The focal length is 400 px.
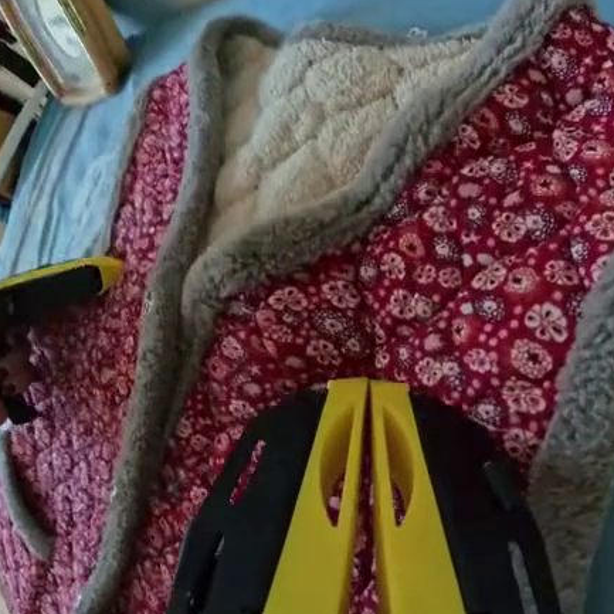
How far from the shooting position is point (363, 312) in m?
0.185

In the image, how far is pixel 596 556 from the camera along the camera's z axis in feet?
0.353

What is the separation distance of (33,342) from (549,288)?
44.9cm

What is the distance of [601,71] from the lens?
132 mm

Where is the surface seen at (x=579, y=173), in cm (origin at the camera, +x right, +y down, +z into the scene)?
(10.6, -5.9, 13.5)

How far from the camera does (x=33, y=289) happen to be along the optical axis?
0.288 metres

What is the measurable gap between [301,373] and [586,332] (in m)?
0.125

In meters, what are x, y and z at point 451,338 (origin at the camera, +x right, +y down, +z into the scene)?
(0.057, 0.011, 0.151)

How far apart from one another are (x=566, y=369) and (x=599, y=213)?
2.44 inches

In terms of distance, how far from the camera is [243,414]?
20.2 cm

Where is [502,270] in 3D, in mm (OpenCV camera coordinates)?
(76, -17, 145)

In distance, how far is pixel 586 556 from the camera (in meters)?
0.102

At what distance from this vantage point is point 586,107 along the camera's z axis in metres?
0.139

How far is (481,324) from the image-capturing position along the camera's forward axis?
14.3 centimetres

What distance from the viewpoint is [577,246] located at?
0.128m
